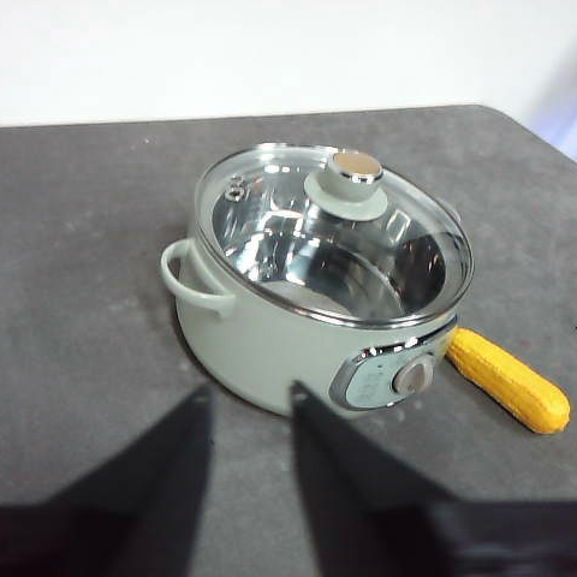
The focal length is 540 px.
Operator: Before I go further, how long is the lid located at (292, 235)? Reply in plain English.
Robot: I'd put the lid located at (292, 235) at 0.236 metres.
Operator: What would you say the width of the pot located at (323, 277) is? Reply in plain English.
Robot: I'd estimate 0.222 metres.
